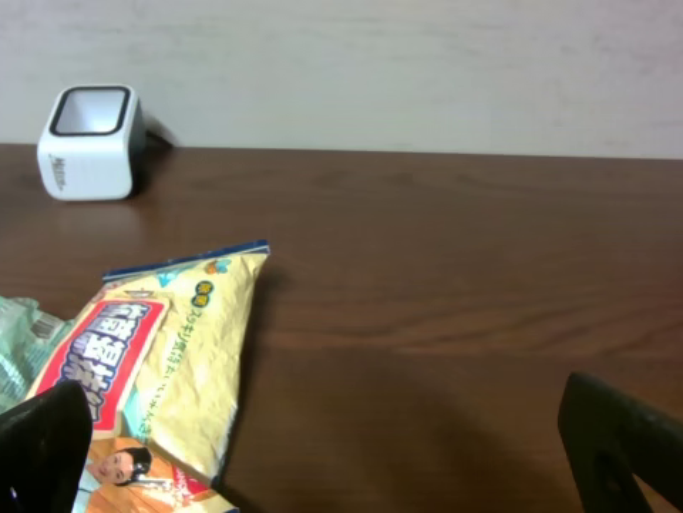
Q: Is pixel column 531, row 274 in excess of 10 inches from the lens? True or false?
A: true
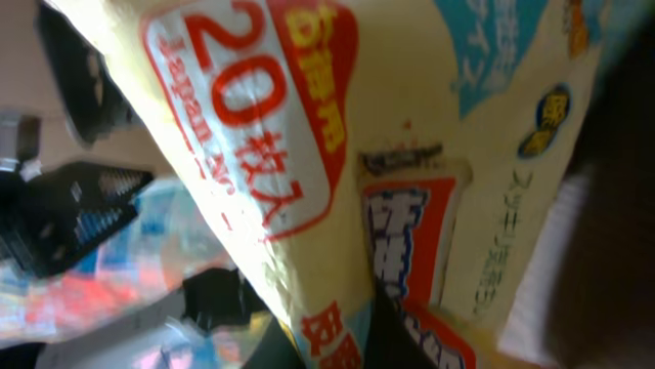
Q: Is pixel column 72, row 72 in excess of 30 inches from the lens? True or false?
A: false
